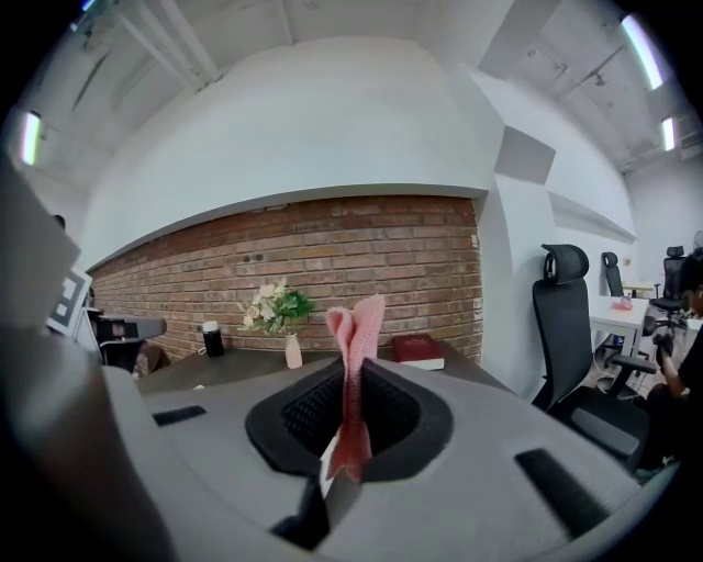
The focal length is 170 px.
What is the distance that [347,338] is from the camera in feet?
0.349

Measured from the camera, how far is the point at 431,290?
69.9 centimetres

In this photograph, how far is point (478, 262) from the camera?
0.697 m

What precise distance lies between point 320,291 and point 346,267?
155mm

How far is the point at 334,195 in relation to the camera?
0.647 metres

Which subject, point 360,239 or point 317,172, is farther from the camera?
point 360,239

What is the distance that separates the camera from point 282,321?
0.516 m

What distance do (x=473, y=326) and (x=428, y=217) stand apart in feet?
1.884

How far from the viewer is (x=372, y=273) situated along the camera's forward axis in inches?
27.74

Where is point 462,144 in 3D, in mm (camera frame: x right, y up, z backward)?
(511, 618, -563)

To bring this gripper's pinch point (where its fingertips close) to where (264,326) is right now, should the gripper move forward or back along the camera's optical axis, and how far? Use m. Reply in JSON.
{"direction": "forward", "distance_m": 0.393}

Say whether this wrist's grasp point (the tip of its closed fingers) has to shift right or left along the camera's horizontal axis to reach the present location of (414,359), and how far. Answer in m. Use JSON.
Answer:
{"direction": "right", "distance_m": 0.202}

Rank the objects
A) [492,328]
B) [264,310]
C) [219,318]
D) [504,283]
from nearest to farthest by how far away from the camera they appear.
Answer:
[264,310] → [504,283] → [492,328] → [219,318]

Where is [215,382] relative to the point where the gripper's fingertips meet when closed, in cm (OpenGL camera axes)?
(-45.5, -30.4, -29.5)

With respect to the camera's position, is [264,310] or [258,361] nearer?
[264,310]

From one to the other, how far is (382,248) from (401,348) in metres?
0.413

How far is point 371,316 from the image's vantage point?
4.35 inches

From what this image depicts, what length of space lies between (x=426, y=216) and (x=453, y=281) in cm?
32.4

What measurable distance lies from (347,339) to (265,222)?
2.610 feet

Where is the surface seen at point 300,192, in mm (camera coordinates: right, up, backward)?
(-209, 330, -594)

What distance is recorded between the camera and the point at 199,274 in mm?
717

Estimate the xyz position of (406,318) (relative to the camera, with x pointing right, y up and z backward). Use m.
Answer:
(0.236, -0.188, -0.699)

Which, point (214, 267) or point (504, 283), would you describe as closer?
point (504, 283)

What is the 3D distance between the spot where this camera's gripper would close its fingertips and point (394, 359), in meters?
0.554

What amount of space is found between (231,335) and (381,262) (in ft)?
2.727

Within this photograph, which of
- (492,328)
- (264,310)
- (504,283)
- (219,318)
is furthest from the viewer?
(219,318)

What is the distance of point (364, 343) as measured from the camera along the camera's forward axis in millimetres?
102
